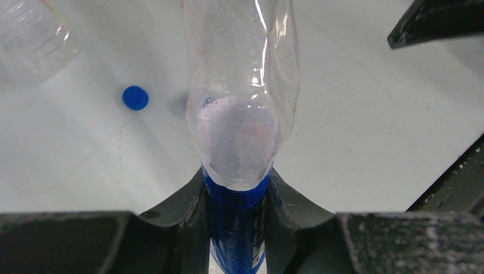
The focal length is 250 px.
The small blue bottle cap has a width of 33 millimeters.
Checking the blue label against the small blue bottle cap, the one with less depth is the blue label.
